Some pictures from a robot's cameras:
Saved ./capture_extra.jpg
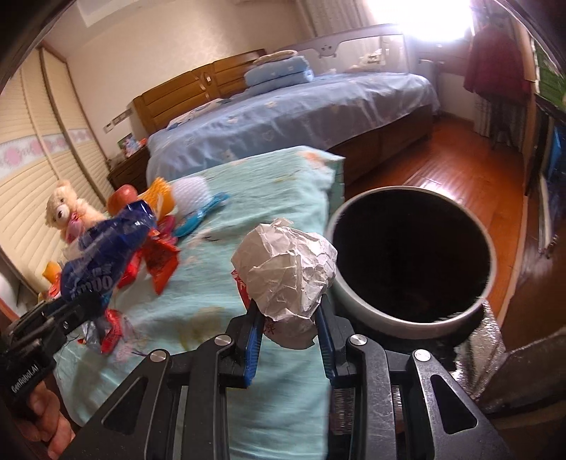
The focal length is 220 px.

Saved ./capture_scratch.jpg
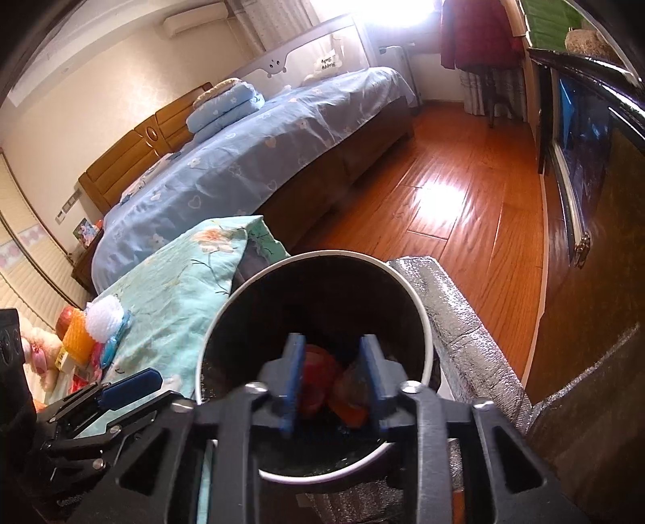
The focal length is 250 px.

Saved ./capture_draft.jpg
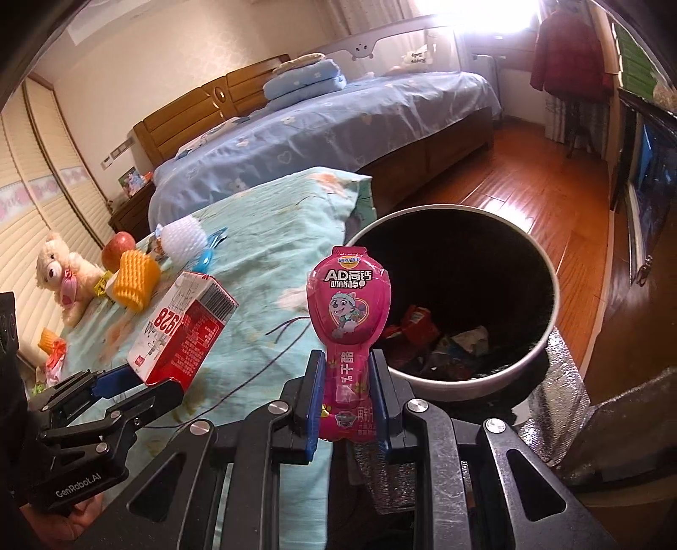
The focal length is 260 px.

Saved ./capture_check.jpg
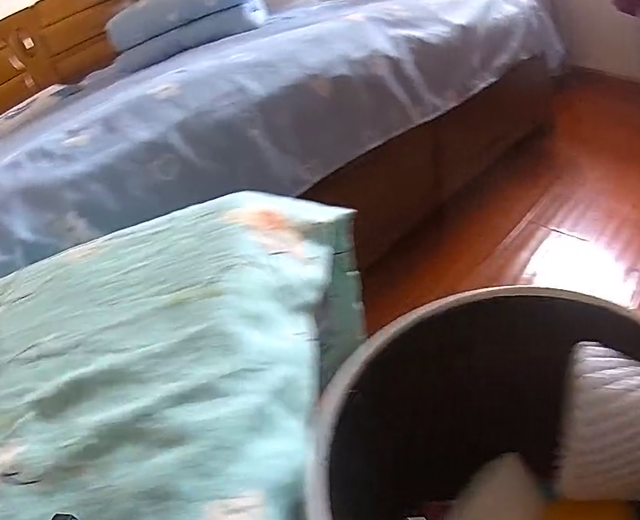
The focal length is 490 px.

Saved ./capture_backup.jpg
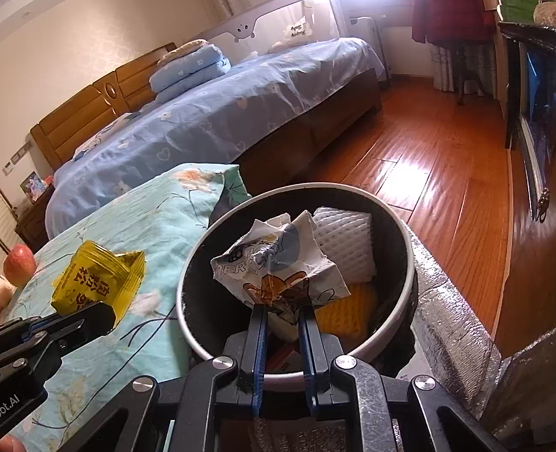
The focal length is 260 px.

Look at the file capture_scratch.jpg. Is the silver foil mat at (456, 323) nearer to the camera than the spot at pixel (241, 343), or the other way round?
spot at pixel (241, 343)
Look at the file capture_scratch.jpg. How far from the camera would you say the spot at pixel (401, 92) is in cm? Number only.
112
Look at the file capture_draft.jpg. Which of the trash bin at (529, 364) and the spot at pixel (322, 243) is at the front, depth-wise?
trash bin at (529, 364)
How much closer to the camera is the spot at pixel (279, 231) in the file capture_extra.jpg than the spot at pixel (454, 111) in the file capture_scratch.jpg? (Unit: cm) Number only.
148
